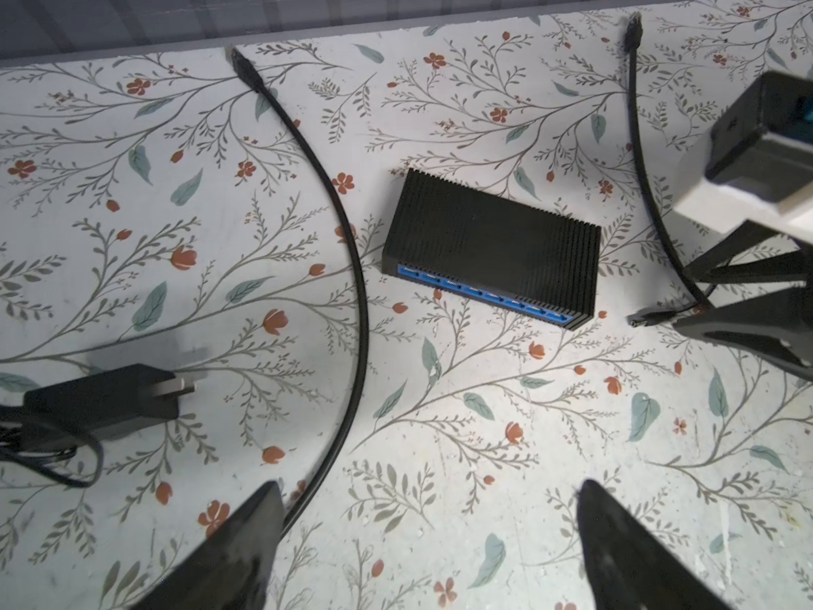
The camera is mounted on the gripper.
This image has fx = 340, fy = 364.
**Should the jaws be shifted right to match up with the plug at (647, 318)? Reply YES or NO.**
YES

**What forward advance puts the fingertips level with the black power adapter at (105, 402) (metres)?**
0.069 m along the approach axis.

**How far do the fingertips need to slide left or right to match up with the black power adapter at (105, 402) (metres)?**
Probably 0.155 m to the left.

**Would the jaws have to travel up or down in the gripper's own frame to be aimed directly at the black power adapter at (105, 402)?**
Shift down.

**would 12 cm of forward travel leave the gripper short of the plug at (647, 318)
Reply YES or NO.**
YES

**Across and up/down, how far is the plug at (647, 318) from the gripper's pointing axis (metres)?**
The gripper should go 0.159 m to the right and 0.031 m down.

